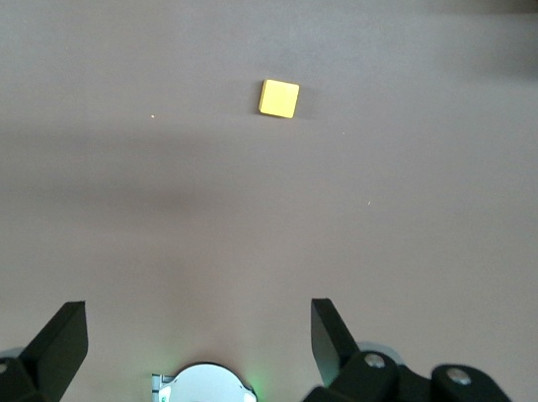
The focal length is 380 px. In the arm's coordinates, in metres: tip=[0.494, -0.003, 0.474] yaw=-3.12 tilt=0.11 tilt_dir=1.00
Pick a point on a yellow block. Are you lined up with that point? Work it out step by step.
Yellow block: at (279, 95)
Where the gripper would land: (233, 144)
Offset right in the picture ~ 0.070 m
Offset up in the picture ~ 0.079 m
Picture right, in the arm's axes = (cos(yaw), sin(yaw)) = (cos(-3.12), sin(-3.12)) = (-1.000, -0.022)
Picture up, in the arm's axes = (-sin(yaw), cos(yaw)) = (0.022, -1.000)
Move = offset right * picture right + offset up * picture up = 0.070 * (-1.000, -0.022) + 0.079 * (0.022, -1.000) = (-0.068, -0.081) m
New position = tip + move = (0.494, -0.003) + (-0.068, -0.081) = (0.426, -0.084) m
Distance to move = sqrt((-0.068)**2 + (-0.081)**2) = 0.106 m
Lined up (within 0.02 m)? 0.106 >= 0.02, so no
